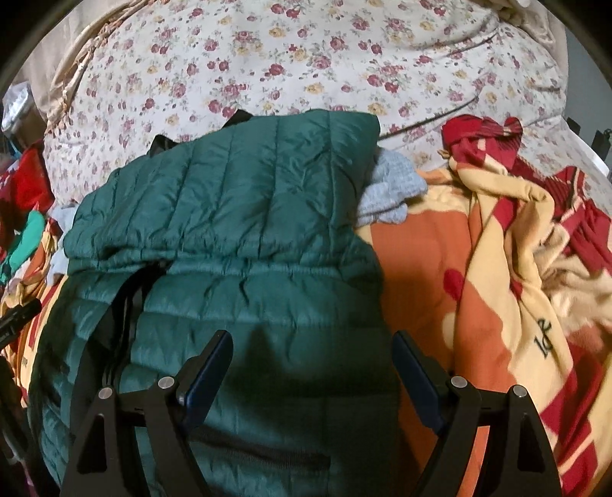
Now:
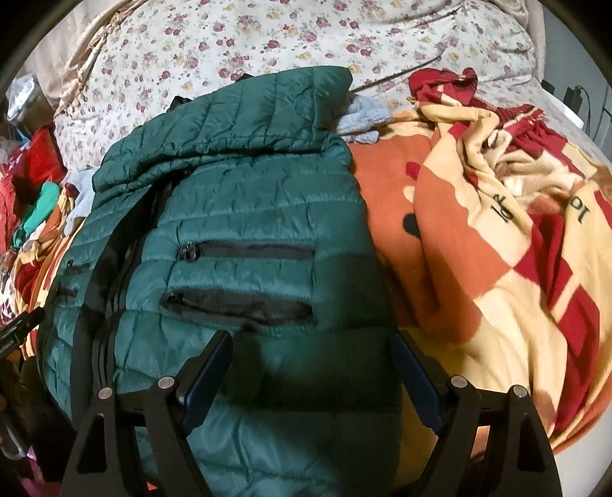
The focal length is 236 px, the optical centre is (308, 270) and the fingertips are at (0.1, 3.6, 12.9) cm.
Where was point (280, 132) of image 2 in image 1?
[283, 239]
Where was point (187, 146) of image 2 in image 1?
[155, 241]
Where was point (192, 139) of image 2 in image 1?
[162, 229]
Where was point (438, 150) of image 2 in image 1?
[483, 252]
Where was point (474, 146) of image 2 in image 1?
[530, 253]
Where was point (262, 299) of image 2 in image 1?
out of view
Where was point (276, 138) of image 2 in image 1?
[276, 249]
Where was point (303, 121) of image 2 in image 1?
[316, 219]
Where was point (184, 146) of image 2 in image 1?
[152, 239]
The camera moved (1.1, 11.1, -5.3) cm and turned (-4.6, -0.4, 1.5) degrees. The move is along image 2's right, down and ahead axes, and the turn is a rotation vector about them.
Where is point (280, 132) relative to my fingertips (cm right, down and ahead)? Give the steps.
Same point in image 1: (283, 239)
Lens distortion: too large to triangulate
Estimated depth ≈ 21.8 cm
Right of the camera ≈ -2.9 cm
Down from the camera ≈ -14.7 cm
From the fingertips = (right, down, depth) − fingertips = (-2.9, -14.7, 21.8) − (0.1, 3.6, 12.9) = (-3.0, -18.3, 8.9) cm
Between the fingers? no
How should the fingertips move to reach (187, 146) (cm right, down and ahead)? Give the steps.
Same point in image 1: (155, 241)
Lens distortion: too large to triangulate
Estimated depth ≈ 22.6 cm
Right of the camera ≈ -14.4 cm
Down from the camera ≈ -14.8 cm
From the fingertips = (right, down, depth) − fingertips = (-14.4, -14.8, 22.6) − (0.1, 3.6, 12.9) = (-14.5, -18.4, 9.7) cm
Between the fingers? no
